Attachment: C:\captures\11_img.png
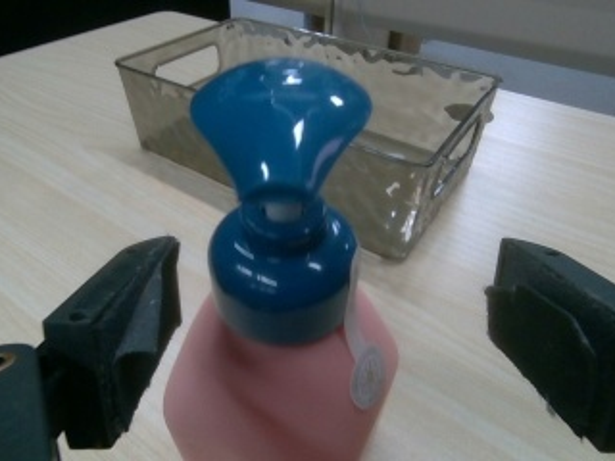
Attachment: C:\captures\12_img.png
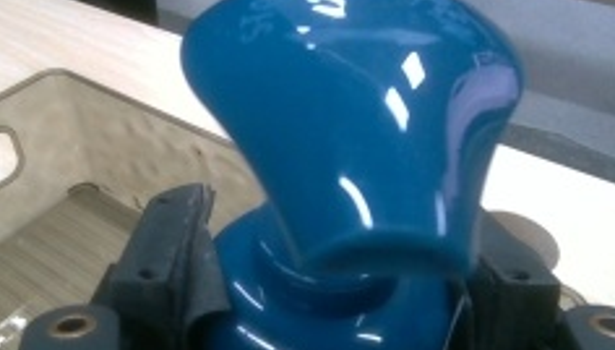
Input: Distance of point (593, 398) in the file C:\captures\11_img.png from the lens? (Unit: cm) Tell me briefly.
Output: Looks like 7.0 cm.
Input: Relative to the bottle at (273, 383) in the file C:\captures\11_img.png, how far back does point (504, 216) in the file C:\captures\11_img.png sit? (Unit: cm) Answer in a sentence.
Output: Depth difference is 20.8 cm.
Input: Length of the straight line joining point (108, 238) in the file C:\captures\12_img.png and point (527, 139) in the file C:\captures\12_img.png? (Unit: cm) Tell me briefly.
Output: Close to 151.1 cm.
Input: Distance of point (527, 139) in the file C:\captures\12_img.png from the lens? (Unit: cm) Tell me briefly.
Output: 162.5 cm or so.
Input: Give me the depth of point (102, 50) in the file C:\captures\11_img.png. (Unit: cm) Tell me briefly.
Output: Estimated at 55.8 cm.
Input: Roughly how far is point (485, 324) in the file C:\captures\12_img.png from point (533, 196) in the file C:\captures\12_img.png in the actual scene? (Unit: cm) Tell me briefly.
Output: About 29.0 cm.
